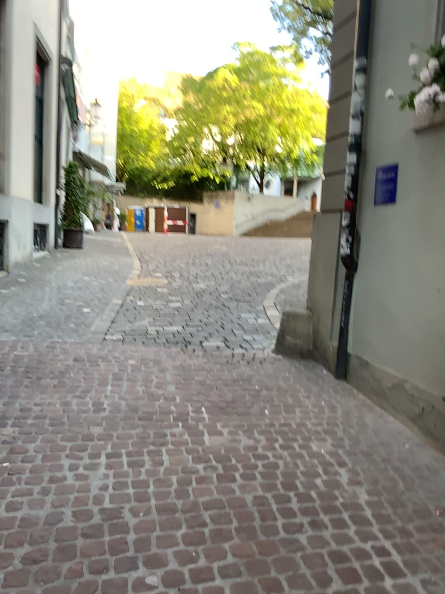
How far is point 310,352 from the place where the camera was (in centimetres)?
457

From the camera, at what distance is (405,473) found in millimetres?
2697

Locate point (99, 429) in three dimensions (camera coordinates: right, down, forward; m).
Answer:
(-0.75, 0.85, 3.01)

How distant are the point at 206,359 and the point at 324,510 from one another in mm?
2280

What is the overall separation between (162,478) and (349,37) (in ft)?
12.2

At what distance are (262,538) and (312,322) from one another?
2659mm

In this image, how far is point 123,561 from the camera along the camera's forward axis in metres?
1.93

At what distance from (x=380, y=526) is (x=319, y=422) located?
1071mm

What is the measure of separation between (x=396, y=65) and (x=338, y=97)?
83cm

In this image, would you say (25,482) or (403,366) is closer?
(25,482)

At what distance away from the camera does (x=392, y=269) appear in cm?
348

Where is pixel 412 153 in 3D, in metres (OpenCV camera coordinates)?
(1.27, -0.91, 3.26)

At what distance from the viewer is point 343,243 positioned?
4.07 m

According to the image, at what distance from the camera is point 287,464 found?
8.89 feet

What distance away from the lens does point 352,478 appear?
2609 millimetres

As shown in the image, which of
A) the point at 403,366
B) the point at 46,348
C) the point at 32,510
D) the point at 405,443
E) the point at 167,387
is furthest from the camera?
the point at 46,348

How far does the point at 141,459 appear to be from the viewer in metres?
2.68

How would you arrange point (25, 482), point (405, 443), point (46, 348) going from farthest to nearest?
point (46, 348), point (405, 443), point (25, 482)

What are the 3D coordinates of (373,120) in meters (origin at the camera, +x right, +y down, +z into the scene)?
(1.16, -1.30, 3.76)

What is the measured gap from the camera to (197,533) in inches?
82.6

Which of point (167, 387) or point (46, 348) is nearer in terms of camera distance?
point (167, 387)

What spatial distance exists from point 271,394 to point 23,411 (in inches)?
68.8

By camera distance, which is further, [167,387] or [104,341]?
[104,341]
